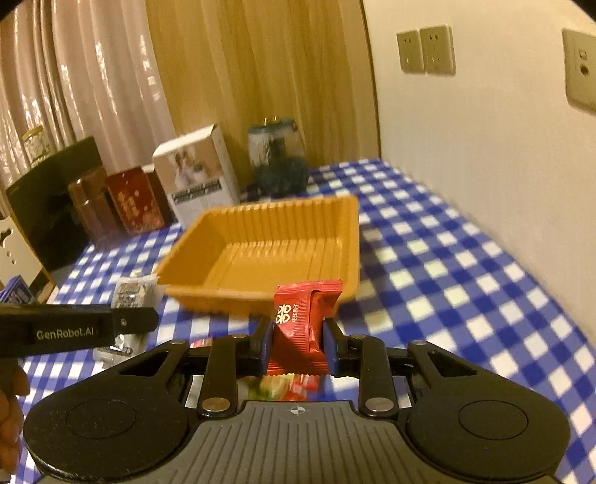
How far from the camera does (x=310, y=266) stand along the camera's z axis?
0.413 meters

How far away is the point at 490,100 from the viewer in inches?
11.15

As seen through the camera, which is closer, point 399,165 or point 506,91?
point 506,91

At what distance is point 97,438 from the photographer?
0.120 feet

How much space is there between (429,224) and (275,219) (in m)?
0.264

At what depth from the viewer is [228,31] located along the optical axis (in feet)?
1.524

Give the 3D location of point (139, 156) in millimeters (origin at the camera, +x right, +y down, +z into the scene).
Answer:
(-924, -590, 1360)

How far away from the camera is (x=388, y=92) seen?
561 millimetres

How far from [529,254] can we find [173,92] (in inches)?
30.18

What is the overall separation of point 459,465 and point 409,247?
399 mm

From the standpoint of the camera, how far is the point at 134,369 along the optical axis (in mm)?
69

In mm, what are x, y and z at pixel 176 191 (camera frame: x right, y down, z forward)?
(-254, -138, 535)

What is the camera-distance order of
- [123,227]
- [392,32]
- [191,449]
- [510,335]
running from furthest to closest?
[123,227] → [392,32] → [510,335] → [191,449]

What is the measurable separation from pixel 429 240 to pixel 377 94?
1.455 ft

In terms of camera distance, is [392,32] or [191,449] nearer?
[191,449]

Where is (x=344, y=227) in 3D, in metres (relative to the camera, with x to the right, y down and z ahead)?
(0.071, -0.046, 0.426)

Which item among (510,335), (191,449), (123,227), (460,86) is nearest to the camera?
(191,449)

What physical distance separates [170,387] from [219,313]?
0.312 metres

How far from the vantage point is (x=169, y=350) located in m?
0.081

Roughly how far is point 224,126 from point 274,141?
6.52 inches

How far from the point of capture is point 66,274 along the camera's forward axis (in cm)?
74.7

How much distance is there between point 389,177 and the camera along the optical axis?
1.989 feet

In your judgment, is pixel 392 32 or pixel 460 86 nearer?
pixel 460 86
